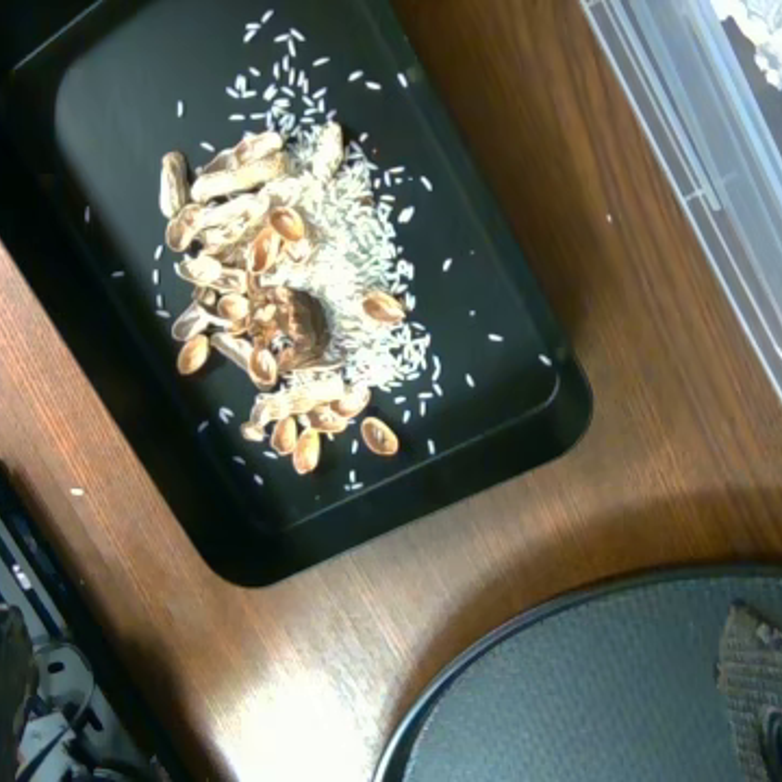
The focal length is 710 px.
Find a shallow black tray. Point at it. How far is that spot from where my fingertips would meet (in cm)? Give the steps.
Where the fingertips would meet: at (374, 641), depth ≈ 9.5 cm
Shallow black tray: at (55, 83), depth ≈ 31.3 cm
Forward = object depth - fingertip depth = 31.3 - 9.5 = 21.8 cm
Right of the fingertips ≈ -14.5 cm
Down from the fingertips ≈ -17.1 cm
Straight-line distance = √(forward² + right² + down²) = √(21.8² + (-14.5)² + (-17.1)²) = 31.3 cm
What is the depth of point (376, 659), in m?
0.369
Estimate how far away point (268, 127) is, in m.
0.303
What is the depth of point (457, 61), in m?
0.287
